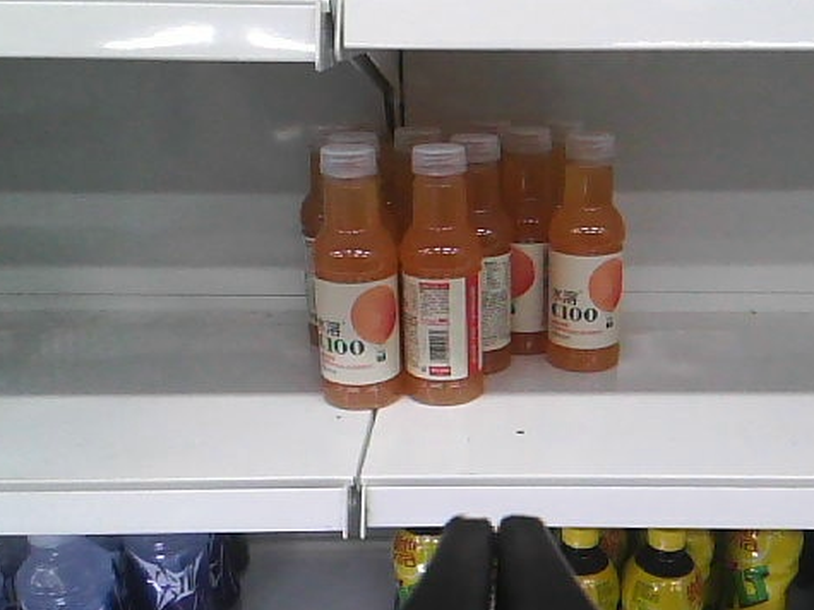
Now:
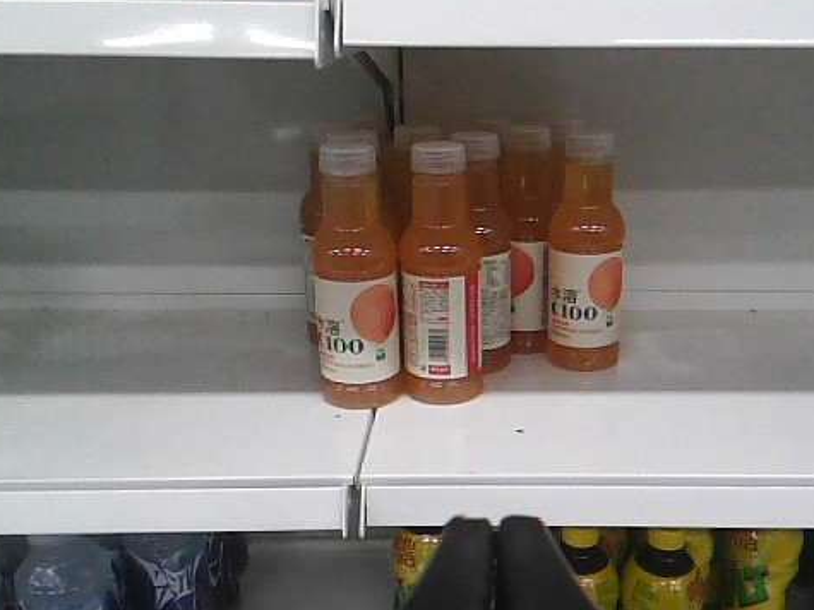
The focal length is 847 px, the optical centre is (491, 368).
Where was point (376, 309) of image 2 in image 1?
[376, 310]
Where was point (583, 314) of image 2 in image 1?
[583, 315]
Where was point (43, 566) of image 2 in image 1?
[44, 566]
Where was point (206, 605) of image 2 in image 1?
[207, 606]
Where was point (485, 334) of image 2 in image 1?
[486, 336]
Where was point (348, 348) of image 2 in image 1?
[349, 349]
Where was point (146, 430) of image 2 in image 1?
[147, 432]
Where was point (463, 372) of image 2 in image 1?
[463, 373]
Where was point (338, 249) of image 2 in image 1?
[339, 250]
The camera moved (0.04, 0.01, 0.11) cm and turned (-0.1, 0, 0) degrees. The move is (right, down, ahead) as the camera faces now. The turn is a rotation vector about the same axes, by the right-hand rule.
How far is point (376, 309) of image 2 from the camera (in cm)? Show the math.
In image 1: (376, 310)
Lens distortion: small
With the camera's turn undone = (376, 310) rotated by (0.1, 0, 0) degrees = (376, 309)
Shift in x = 376 − 376 = 0 px, too small to triangulate
Estimated depth ≈ 63.8 cm
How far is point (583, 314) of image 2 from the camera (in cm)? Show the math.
In image 1: (583, 315)
Lens distortion: small
With the camera's turn undone = (583, 315) rotated by (0.1, 0, 0) degrees = (583, 314)
Shift in x = 583 − 583 = 0 px, too small to triangulate
Estimated depth ≈ 71.8 cm
